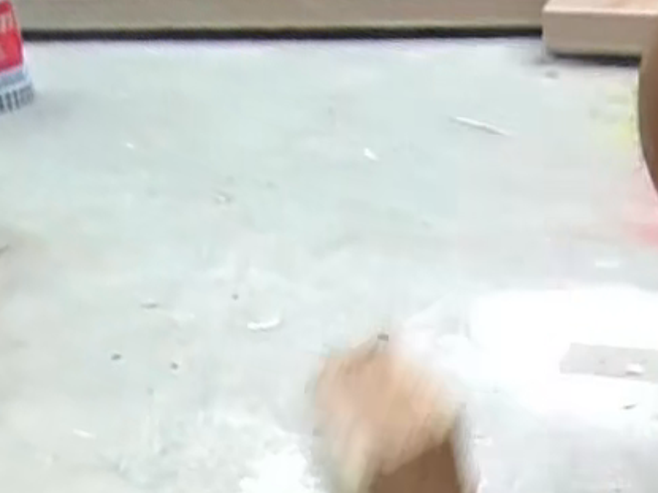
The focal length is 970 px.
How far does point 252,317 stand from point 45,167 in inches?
22.63

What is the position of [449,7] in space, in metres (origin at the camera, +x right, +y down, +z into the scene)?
(0.243, -0.481, 1.969)

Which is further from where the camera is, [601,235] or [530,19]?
[530,19]

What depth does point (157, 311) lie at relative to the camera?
3.470 feet

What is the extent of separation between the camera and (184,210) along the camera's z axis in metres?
1.27

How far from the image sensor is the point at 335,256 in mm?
1127

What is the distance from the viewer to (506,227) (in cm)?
119.1

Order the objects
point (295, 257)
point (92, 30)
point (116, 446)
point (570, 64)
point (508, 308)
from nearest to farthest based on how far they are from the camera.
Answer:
1. point (116, 446)
2. point (508, 308)
3. point (295, 257)
4. point (570, 64)
5. point (92, 30)

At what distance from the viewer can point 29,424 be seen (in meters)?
0.89

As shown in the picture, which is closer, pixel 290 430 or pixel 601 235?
pixel 290 430

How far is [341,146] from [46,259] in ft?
1.57

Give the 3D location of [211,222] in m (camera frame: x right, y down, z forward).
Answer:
(-0.142, -0.029, 1.230)

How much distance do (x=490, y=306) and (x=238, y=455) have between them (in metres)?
0.33

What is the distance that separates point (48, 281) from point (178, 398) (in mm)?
307

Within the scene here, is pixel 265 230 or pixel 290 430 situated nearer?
pixel 290 430

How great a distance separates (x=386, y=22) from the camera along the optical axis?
2.04 metres

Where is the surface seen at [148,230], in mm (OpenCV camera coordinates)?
(-218, -19, 1230)

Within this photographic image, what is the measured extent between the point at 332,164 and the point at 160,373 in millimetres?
541

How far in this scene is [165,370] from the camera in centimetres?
96.2

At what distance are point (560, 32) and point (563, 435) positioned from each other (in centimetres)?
113.3

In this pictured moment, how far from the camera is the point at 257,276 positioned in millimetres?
1112

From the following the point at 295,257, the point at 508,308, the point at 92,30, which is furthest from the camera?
the point at 92,30

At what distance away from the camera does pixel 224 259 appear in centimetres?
114.5
